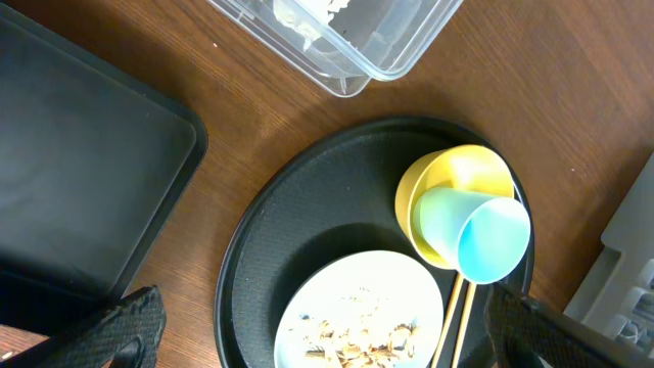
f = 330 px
Q1. From where this photo was taken, how far away is the spot at pixel (604,138)? Answer in a sentence.
A1. The camera is 430 mm from the spot at pixel (604,138).

Q2. Estimate, in the real 3D scene, the distance from the spot at pixel (604,138) to the spot at pixel (260,277). Tell me briefly.
A2. Somewhere around 466 mm.

Q3. depth of the spot at pixel (266,119)
Tell me briefly.
A3. 289 mm from the camera.

Q4. What distance is the spot at pixel (242,245) from the camera at? Tell me briefly.
A4. 301 mm from the camera.

Q5. What's the additional depth of the spot at pixel (260,277) compared with the spot at pixel (127,215)? Tell me briefly.
A5. Close to 45 mm.

Q6. Estimate the distance that separates the spot at pixel (266,119) and the spot at pixel (127,215). Tell me briefly.
A6. approx 138 mm

Q7. How far is the spot at pixel (206,243) from me, looking through this camera? Tell me briefly.
A7. Roughly 293 mm from the viewpoint.

Q8. Kindly provide the distance between the spot at pixel (206,243) and the spot at pixel (172,191). Answer in a sentence.
A8. I get 55 mm.

